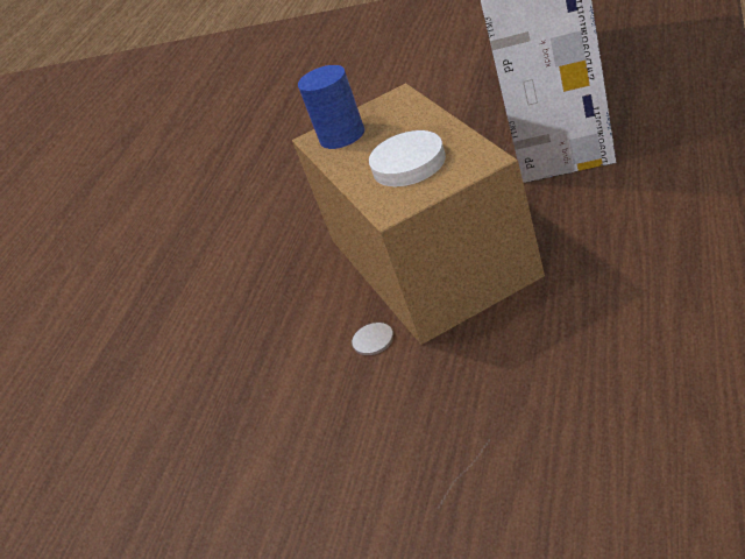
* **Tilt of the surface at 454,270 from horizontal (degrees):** 90
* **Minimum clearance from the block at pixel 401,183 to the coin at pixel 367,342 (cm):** 0.6
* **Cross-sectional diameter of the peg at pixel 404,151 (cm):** 3.2
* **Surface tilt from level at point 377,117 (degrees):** 0
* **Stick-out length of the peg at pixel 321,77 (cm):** 3.0
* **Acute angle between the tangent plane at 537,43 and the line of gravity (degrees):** 0
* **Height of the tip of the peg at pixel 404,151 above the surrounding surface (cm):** 0.7
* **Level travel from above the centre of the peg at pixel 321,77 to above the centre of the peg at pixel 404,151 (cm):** 5.1
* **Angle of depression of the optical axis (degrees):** 37
